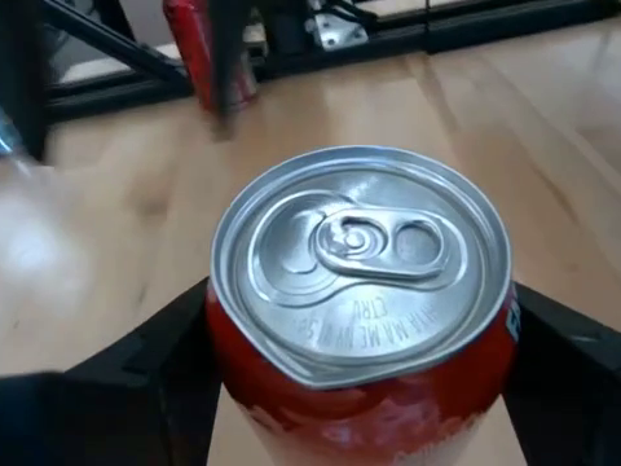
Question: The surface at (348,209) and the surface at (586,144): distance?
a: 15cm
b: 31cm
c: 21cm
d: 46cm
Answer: b

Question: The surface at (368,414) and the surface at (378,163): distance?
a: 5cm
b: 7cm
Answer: a

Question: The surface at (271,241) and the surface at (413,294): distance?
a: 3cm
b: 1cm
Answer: a

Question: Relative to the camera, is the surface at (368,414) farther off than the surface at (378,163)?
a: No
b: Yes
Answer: a

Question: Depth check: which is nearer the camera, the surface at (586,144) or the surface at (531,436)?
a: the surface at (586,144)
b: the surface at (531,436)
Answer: b

